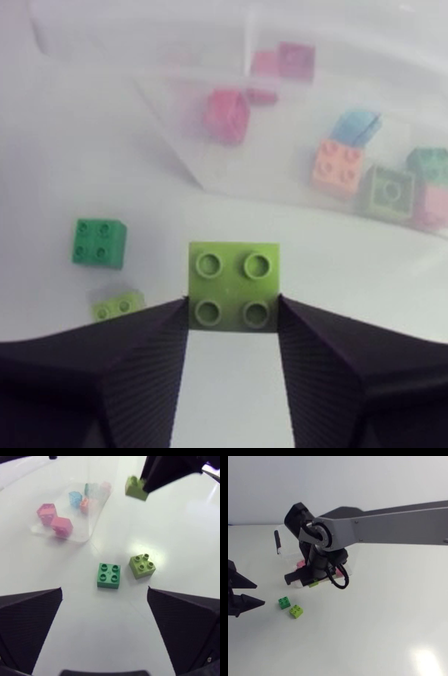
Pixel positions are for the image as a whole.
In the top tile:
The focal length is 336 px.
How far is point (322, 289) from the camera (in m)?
0.215
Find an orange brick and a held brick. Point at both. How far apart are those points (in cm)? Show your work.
Orange brick: at (335, 162), depth ≈ 14.6 cm
Held brick: at (235, 285), depth ≈ 10.6 cm
Offset across the image ≈ 6.5 cm
Depth offset = 14.6 − 10.6 = 4.0 cm
Total distance = √(offset across the image² + depth offset²) = √(6.5² + 4.0²) = 7.6 cm
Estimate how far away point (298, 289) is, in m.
0.216
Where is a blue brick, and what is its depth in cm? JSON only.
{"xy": [355, 122], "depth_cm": 10.2}
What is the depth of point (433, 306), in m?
0.208
